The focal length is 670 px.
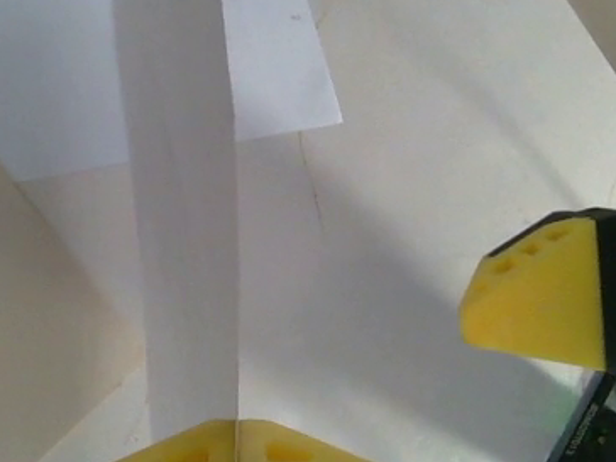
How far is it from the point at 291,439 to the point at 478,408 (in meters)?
0.375

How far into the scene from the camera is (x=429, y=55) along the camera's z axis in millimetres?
463

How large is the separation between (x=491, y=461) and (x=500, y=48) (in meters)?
0.287

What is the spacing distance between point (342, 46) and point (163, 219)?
0.169 metres

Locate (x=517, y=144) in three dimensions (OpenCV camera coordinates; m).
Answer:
(0.148, -0.062, 0.496)

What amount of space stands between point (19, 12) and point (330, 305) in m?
0.229

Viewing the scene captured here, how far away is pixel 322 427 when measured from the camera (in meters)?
0.371

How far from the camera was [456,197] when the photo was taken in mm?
454

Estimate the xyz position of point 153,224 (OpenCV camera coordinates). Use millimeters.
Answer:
(-79, -3, 335)

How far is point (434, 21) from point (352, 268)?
0.632 ft

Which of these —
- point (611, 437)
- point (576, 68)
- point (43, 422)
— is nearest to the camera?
point (43, 422)

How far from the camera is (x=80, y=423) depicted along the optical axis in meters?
0.300

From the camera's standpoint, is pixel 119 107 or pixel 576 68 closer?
pixel 119 107

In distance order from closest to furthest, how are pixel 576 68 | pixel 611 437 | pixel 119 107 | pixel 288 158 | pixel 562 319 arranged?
pixel 562 319 → pixel 119 107 → pixel 288 158 → pixel 611 437 → pixel 576 68

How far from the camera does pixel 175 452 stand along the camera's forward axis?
8.0 centimetres

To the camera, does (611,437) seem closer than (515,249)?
No

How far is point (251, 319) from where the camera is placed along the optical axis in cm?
35.8

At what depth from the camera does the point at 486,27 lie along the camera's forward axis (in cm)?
49.9

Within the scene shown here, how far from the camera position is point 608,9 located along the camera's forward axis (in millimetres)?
587

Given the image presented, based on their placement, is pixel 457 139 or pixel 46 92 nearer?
pixel 46 92

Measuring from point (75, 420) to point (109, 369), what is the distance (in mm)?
27

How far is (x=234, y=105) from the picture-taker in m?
0.372

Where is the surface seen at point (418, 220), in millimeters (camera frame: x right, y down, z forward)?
(69, -7, 433)
